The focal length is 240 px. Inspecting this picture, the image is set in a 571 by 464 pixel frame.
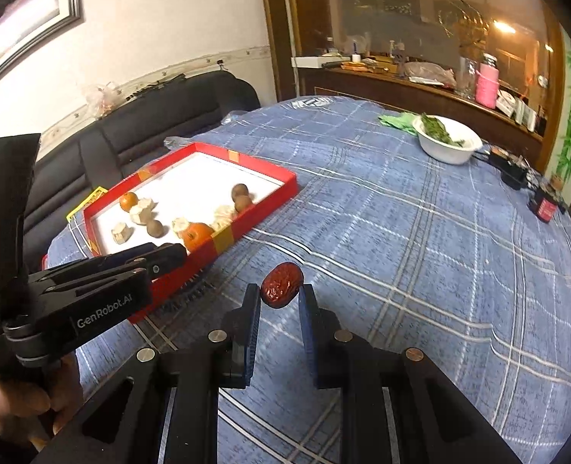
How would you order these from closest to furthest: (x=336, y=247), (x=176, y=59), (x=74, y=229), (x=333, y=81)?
(x=336, y=247) < (x=74, y=229) < (x=333, y=81) < (x=176, y=59)

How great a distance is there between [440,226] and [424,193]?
0.227ft

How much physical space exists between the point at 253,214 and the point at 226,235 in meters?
0.04

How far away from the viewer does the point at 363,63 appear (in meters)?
0.80

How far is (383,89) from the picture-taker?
0.73 metres

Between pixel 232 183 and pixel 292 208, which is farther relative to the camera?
pixel 232 183

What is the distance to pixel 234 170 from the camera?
373mm

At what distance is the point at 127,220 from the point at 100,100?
1.13 m

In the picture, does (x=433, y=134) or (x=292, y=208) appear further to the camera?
(x=433, y=134)

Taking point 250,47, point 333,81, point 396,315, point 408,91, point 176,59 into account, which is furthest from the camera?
point 250,47

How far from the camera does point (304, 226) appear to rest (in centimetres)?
26.4

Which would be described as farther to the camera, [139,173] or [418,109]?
[418,109]

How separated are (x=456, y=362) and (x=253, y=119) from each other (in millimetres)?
626

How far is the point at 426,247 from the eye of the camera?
22.6cm

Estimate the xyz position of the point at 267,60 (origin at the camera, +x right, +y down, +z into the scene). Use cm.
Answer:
(-11.6, -123.3, 137.0)

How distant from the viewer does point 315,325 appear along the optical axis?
0.08m

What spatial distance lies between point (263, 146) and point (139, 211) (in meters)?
0.25

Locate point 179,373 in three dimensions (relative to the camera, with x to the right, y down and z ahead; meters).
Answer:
(-0.034, 0.046, 0.060)

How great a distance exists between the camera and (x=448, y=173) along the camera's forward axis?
0.33m

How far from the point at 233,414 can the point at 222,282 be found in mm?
124

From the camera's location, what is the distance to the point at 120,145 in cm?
92.0

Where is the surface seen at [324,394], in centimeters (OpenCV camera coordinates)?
(2.9, 11.5, 13.7)

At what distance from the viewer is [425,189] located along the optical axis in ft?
0.99
